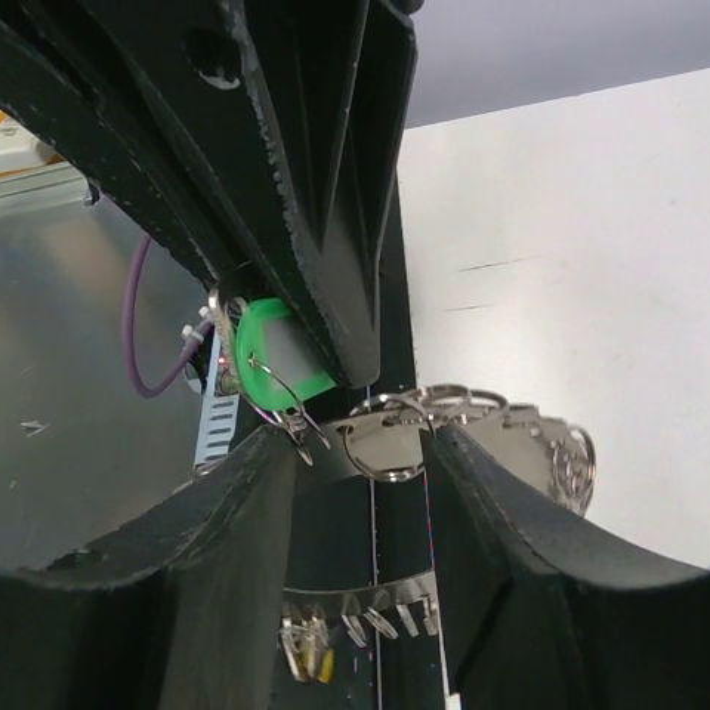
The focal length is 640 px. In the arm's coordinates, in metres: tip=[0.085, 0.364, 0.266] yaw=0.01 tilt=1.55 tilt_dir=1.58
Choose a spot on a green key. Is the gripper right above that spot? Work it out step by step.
Green key: pixel (269, 339)
Where the gripper would land: (369, 458)
Gap right in the picture ≈ -0.010 m
Gap up in the picture ≈ 0.003 m
Picture right, in the arm's axes = (cos(yaw), sin(yaw)) = (cos(0.01), sin(0.01)) = (1.000, 0.010)
Picture up, in the arm's axes = (-sin(yaw), cos(yaw)) = (-0.010, 1.000)
Move = gap right × picture right + gap up × picture up = -0.010 × (1.000, 0.010) + 0.003 × (-0.010, 1.000) = (-0.010, 0.003) m
Goal = tip + move = (0.085, 0.364) + (-0.010, 0.003) = (0.075, 0.367) m
Length of the move = √((-0.010)² + 0.003²) = 0.010 m
Lined up (within 0.02 m)? 0.010 < 0.02, so yes
